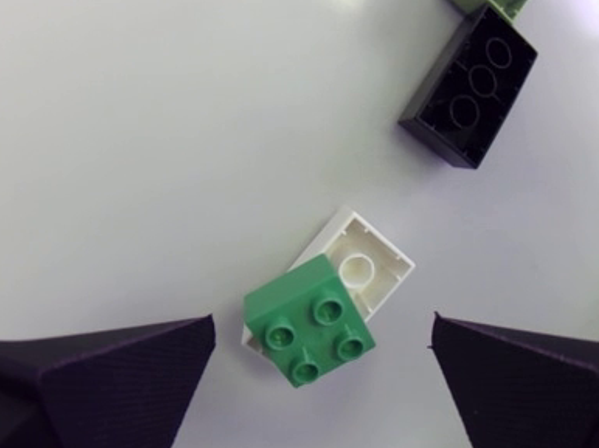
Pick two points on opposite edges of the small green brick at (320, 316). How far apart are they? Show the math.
Physical span ≈ 3.0 cm
Edge pixels: (263, 348), (351, 299)
Apparent span = √((351 − 263)² + (348 − 299)²) = 101 px
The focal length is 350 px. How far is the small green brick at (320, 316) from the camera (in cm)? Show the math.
Depth = focal length × physical span / apparent span = 350 × 3.0 / 101 = 10.4 cm
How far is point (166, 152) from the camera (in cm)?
12.7
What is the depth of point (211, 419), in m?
0.155
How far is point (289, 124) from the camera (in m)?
0.131
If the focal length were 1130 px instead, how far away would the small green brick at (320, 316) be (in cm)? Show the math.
Depth = focal length × physical span / apparent span = 1130 × 3.0 / 101 = 33.6 cm
